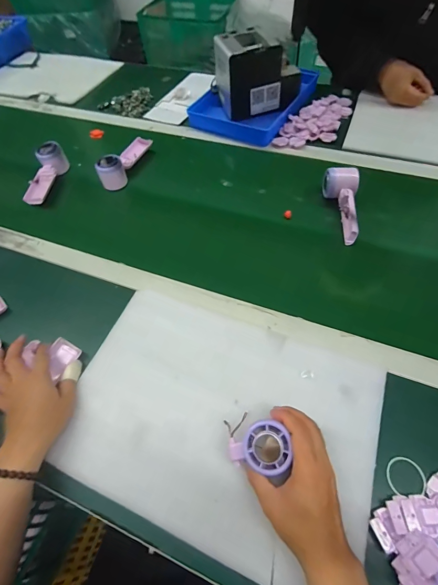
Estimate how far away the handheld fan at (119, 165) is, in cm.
72.2
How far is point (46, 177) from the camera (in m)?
0.689
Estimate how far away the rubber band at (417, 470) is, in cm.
37.2
